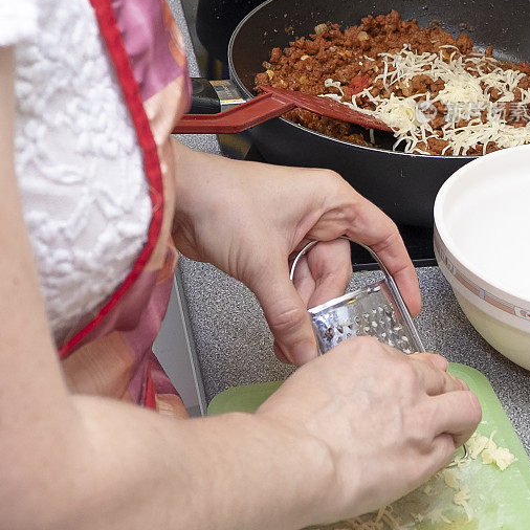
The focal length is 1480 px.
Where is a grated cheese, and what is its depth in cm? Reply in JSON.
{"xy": [451, 94], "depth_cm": 120.9}
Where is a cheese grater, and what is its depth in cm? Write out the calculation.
Position in the image: (365, 313)
Edge pixels: (290, 278), (415, 327)
Size in pixels = sqrt((415 - 290)^2 + (327 - 278)^2) = 134 px
Real size: about 9.0 cm
Depth = focal length * real size / size in pixels = 1480 * 9.0 / 134 = 99.4 cm
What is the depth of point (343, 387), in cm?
89.2
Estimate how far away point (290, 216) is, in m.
1.016
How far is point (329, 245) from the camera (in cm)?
104.3
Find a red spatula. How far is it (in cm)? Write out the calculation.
Position in the image: (268, 112)
Edge pixels: (178, 123), (388, 127)
Size in pixels = sqrt((388 - 178)^2 + (127 - 123)^2) = 210 px
Real size: about 15.5 cm
Depth = focal length * real size / size in pixels = 1480 * 15.5 / 210 = 109.2 cm
